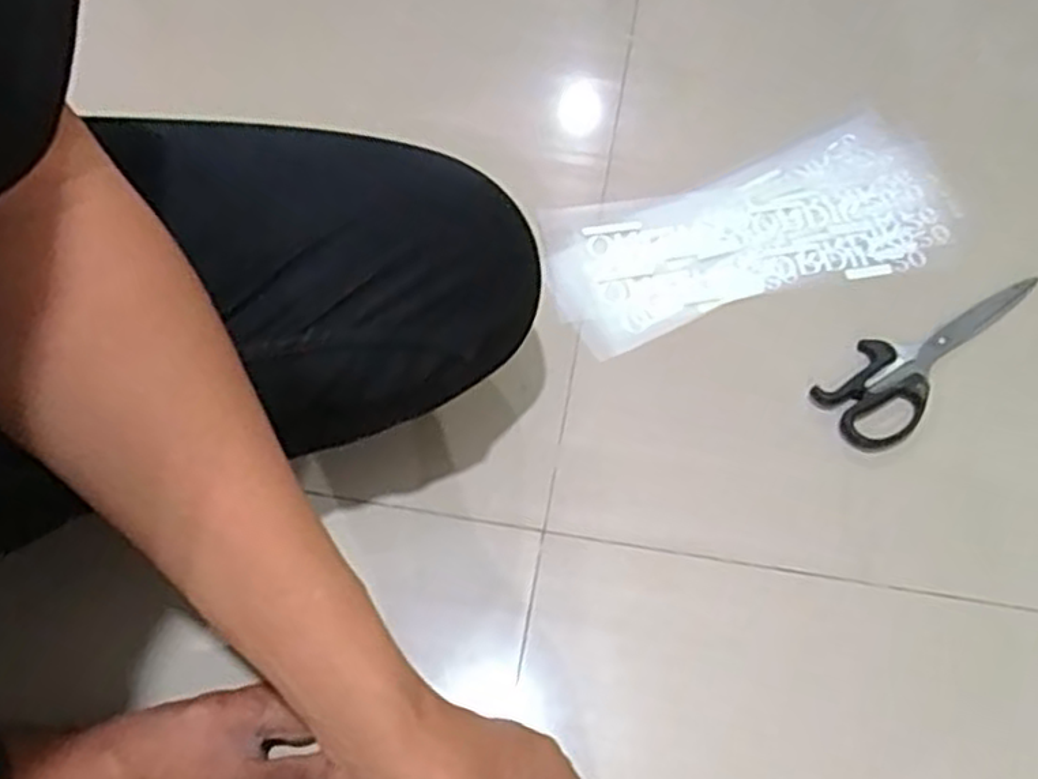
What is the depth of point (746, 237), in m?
0.63
